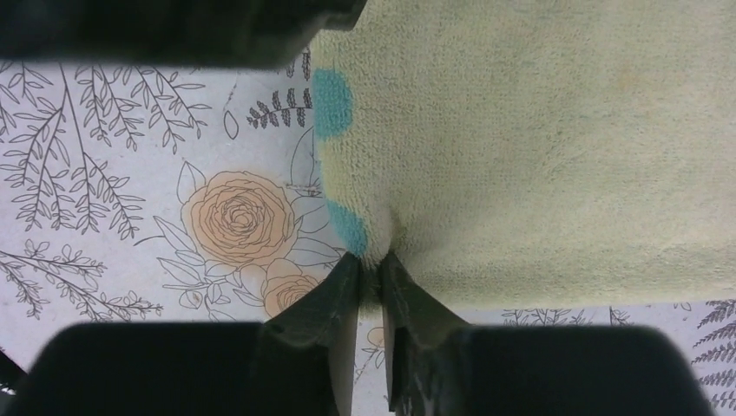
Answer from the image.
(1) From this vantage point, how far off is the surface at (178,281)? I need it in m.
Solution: 0.148 m.
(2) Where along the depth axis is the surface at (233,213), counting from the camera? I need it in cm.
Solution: 14.0 cm.
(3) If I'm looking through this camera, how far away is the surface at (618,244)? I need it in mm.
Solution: 148 mm.
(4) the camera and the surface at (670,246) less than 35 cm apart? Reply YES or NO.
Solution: YES.
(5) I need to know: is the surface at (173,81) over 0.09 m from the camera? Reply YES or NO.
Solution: YES.
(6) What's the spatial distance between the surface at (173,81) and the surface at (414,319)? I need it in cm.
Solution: 10.6 cm.
